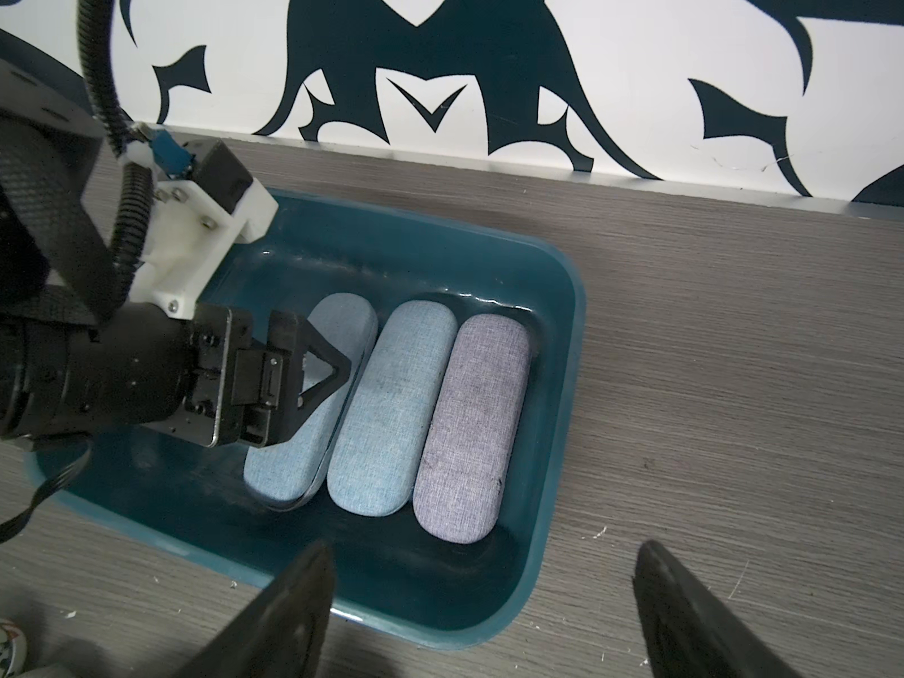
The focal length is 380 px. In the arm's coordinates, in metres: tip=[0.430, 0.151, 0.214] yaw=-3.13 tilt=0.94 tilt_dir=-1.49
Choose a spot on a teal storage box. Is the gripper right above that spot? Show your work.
Teal storage box: at (439, 585)
Spot straight below the gripper: (514, 555)
Error right in the image ≈ -0.051 m
Error up in the image ≈ -0.016 m
Image right, in the arm's axes = (cos(yaw), sin(yaw)) = (cos(-3.13), sin(-3.13)) = (-1.000, -0.012)
Image up, in the arm's axes = (-sin(yaw), cos(yaw)) = (0.012, -1.000)
Move = error right × image right + error up × image up = -0.051 × (-1.000, -0.012) + (-0.016) × (0.012, -1.000) = (0.051, 0.017) m
Target = tip + move = (0.430, 0.151) + (0.051, 0.017) = (0.481, 0.168) m
Length of the move = √(0.051² + 0.017²) = 0.054 m
Lined up (within 0.02 m)? 0.054 ≥ 0.02, so no
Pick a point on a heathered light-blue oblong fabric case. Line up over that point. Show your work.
Heathered light-blue oblong fabric case: at (383, 429)
Spot straight below the gripper: (514, 555)
Error right in the image ≈ -0.089 m
Error up in the image ≈ 0.071 m
Image right, in the arm's axes = (cos(yaw), sin(yaw)) = (cos(-3.13), sin(-3.13)) = (-1.000, -0.012)
Image up, in the arm's axes = (-sin(yaw), cos(yaw)) = (0.012, -1.000)
Move = error right × image right + error up × image up = -0.089 × (-1.000, -0.012) + 0.071 × (0.012, -1.000) = (0.090, -0.070) m
Target = tip + move = (0.430, 0.151) + (0.090, -0.070) = (0.520, 0.081) m
Length of the move = √(0.090² + (-0.070)²) = 0.114 m
Lined up before the move (within 0.02 m)? 0.114 ≥ 0.02, so no
